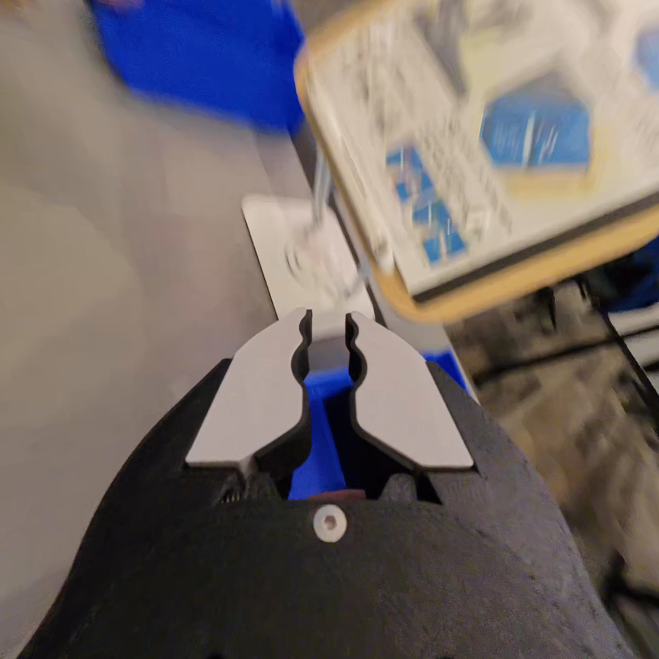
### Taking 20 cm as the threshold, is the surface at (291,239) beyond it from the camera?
Yes

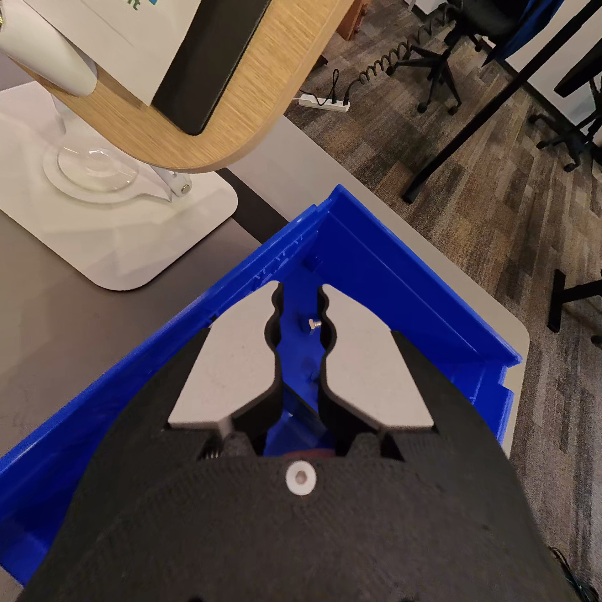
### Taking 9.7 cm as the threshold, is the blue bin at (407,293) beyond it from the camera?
Yes

